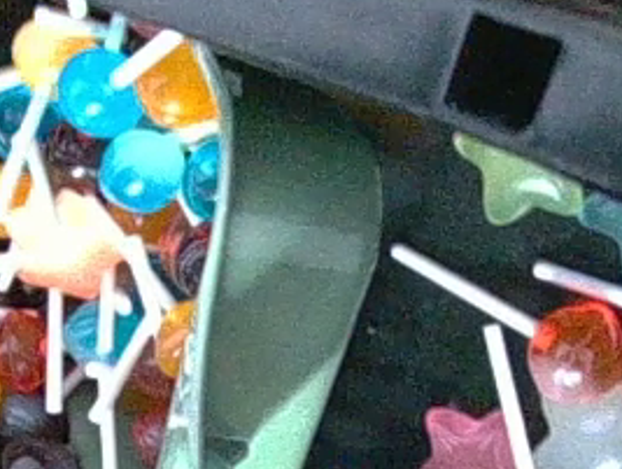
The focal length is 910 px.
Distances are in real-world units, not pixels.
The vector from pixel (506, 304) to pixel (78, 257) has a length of 3 inches.
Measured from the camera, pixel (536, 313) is 6 inches away.
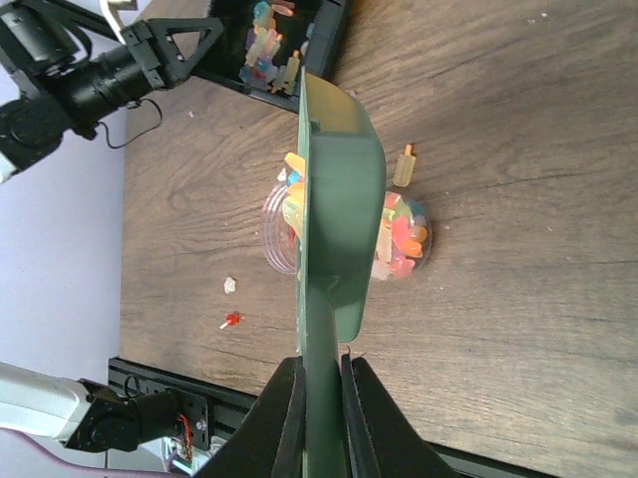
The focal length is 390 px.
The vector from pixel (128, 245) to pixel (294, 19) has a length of 22 inches.
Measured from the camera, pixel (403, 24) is 14 inches away.
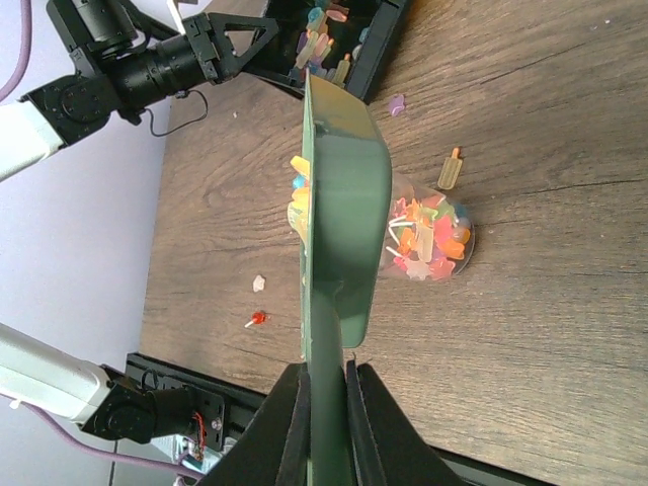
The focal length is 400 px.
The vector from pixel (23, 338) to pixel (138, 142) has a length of 22 inches.
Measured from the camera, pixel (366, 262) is 5 inches away.
